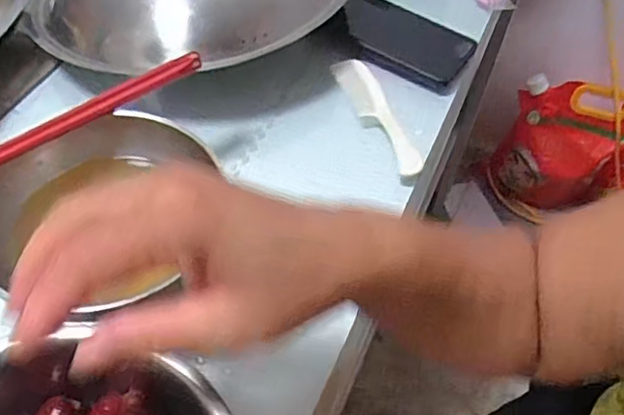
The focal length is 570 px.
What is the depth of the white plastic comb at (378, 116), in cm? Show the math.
Edge pixels: (344, 60), (415, 176)
Real size ≈ 12.1 cm
Size in the image = √((415 - 344)² + (176 - 60)²) = 136 px
Distance = focal length · real size / size in the image = 570 · 12.1 / 136 = 50.7 cm
